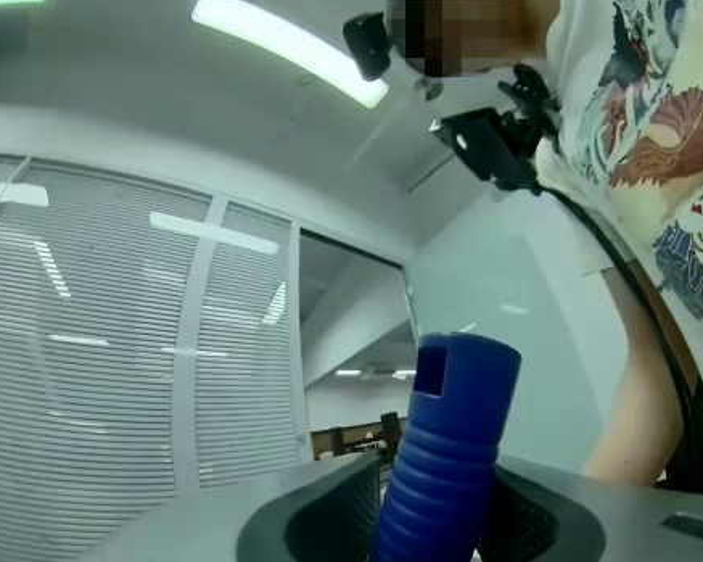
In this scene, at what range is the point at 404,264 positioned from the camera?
204.6cm

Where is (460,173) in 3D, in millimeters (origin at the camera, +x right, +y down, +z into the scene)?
(1083, -1180, 2347)

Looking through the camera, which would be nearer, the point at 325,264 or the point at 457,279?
the point at 457,279

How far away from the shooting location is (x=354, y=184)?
230.4 cm

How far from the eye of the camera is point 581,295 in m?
0.886

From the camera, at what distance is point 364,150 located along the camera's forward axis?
189.6 cm

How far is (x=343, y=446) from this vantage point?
130.24 inches

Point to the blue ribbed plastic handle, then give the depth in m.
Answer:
(441, 467), 0.054 m

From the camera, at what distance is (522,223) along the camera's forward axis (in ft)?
4.111

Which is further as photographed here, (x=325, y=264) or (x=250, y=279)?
(x=325, y=264)

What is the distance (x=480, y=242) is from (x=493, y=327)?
582 mm

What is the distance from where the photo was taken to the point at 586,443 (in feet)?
2.100

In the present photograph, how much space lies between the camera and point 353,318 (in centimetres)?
351.8

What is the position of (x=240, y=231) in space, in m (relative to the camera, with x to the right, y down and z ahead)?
(-0.615, -0.284, 1.371)

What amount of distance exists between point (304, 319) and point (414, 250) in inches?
128.10

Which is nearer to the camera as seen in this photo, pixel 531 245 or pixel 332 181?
pixel 531 245

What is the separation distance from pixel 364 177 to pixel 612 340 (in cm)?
245.6

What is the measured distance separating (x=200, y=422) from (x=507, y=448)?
4.945ft
